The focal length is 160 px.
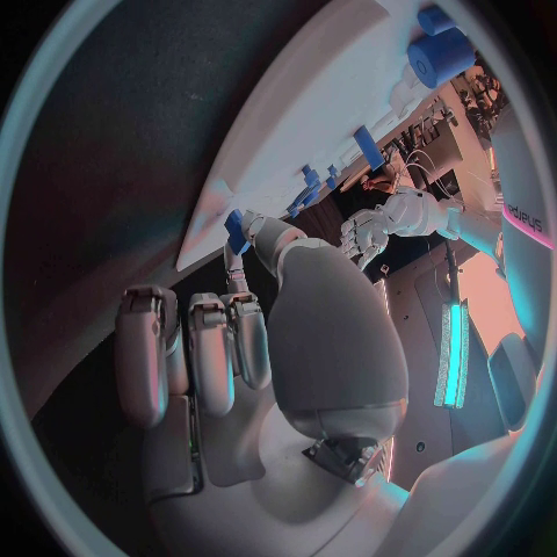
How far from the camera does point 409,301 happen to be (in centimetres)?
200.0

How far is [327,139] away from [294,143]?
0.150 feet

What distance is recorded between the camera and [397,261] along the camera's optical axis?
2684mm

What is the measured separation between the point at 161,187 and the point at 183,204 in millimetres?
26

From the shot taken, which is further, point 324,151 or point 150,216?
point 324,151

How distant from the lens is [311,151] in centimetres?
10.5

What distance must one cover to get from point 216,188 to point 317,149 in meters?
0.083

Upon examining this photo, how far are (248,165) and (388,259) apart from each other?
3621 mm

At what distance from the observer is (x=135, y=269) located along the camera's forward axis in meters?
0.095

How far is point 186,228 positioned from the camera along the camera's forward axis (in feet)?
0.371

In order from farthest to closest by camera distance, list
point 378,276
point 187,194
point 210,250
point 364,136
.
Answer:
1. point 378,276
2. point 210,250
3. point 364,136
4. point 187,194

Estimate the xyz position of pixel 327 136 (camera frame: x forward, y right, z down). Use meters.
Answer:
(0.096, 0.041, -0.086)

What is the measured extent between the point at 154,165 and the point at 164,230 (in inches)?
2.00

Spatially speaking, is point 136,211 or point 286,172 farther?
point 286,172

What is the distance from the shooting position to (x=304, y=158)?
0.110m

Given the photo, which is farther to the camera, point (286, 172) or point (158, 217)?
point (286, 172)

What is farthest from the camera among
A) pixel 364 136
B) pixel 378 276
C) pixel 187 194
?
pixel 378 276

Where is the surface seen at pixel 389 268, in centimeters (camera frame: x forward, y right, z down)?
(280.2, 244.3, -15.8)

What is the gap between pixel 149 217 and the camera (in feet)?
0.229

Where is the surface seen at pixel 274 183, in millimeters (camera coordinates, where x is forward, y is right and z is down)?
(119, 0, -61)

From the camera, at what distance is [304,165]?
12.3cm

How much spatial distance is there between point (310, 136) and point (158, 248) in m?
0.127

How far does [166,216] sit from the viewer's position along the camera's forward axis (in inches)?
3.25
